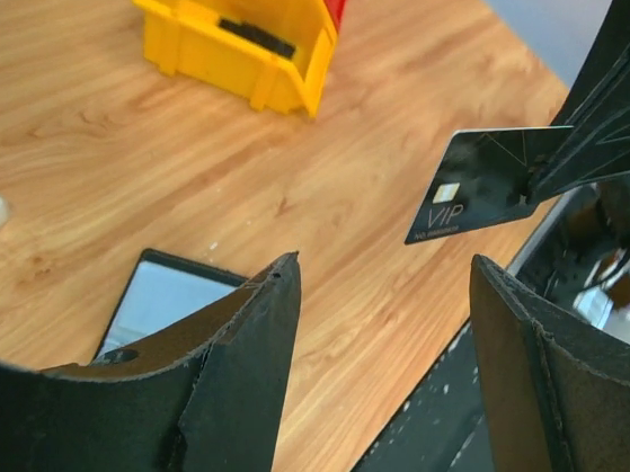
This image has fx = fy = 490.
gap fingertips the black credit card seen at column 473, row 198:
65 millimeters
